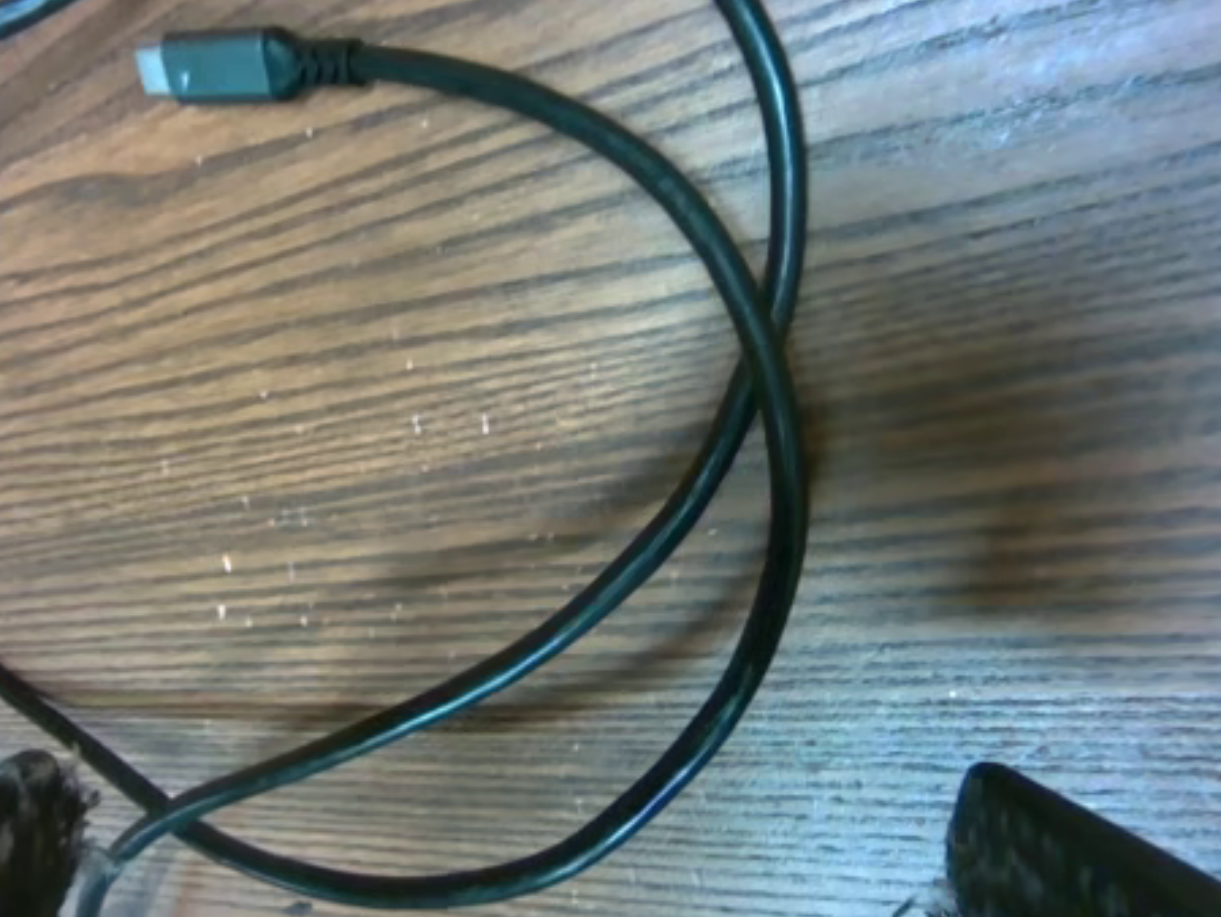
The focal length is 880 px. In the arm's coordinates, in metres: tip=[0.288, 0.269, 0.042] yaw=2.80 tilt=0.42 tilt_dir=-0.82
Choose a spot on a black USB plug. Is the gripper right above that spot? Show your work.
Black USB plug: at (204, 66)
Where the gripper would land: (645, 630)
Error right in the image ~ -0.074 m
Error up in the image ~ 0.088 m
Image right, in the arm's axes = (cos(yaw), sin(yaw)) = (cos(2.80), sin(2.80)) = (-0.942, 0.335)
Image up, in the arm's axes = (-sin(yaw), cos(yaw)) = (-0.335, -0.942)
Move = error right * image right + error up * image up = -0.074 * (-0.942, 0.335) + 0.088 * (-0.335, -0.942) = (0.040, -0.108) m
Target = tip + move = (0.288, 0.269) + (0.040, -0.108) = (0.328, 0.161) m
Length of the move = sqrt(0.040**2 + (-0.108)**2) = 0.115 m
Lined up (within 0.02 m)? 0.115 >= 0.02, so no
